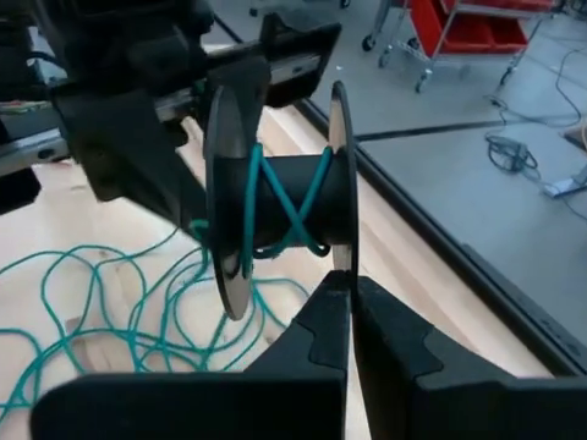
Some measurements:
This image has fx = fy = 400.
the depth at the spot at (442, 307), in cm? The camera is 38.6 cm from the spot at (442, 307).
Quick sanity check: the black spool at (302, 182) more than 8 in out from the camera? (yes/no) No.
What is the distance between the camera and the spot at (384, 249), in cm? The depth is 43.2 cm.
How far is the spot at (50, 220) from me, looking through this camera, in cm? I'd estimate 37.0 cm.
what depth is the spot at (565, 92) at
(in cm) It's roughly 352.1 cm from the lens.
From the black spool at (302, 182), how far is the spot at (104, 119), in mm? Roughly 76 mm in a straight line.
